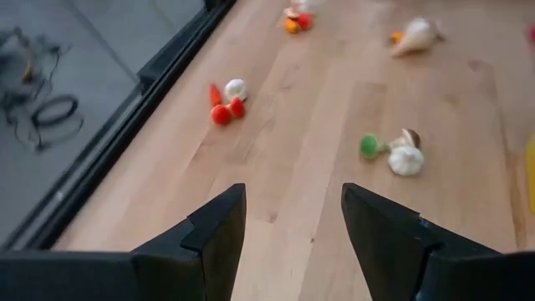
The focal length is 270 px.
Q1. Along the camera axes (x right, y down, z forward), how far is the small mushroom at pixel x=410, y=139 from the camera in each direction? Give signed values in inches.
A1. (6.5, -0.7, 12.5)

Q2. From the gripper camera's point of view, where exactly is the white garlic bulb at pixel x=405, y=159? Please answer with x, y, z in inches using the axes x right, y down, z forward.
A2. (6.0, 0.3, 12.0)

